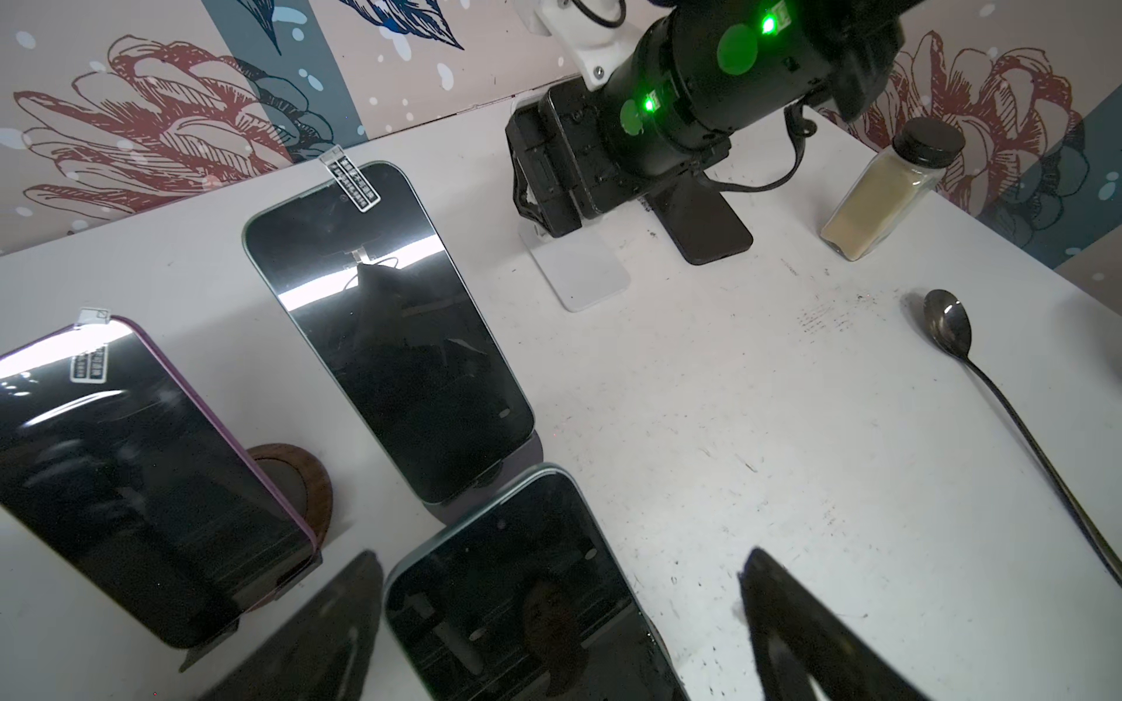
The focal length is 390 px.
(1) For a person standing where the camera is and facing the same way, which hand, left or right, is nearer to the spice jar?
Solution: right
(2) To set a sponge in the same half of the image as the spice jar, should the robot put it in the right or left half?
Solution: right
